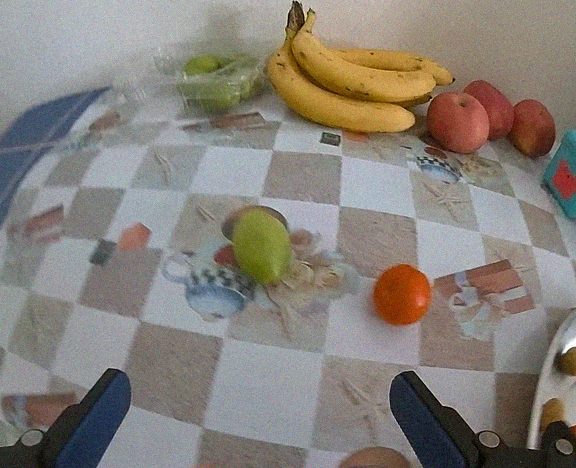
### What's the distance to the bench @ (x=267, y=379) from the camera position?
0.180 metres.

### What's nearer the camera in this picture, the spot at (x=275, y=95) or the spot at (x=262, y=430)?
The spot at (x=262, y=430).

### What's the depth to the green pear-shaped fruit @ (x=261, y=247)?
0.200 metres.

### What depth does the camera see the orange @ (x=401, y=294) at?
0.180 metres.

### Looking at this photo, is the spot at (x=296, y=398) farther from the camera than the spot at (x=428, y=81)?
Nope.

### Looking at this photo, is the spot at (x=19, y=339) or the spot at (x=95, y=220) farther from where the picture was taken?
The spot at (x=95, y=220).

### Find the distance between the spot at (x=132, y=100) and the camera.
0.350 metres.

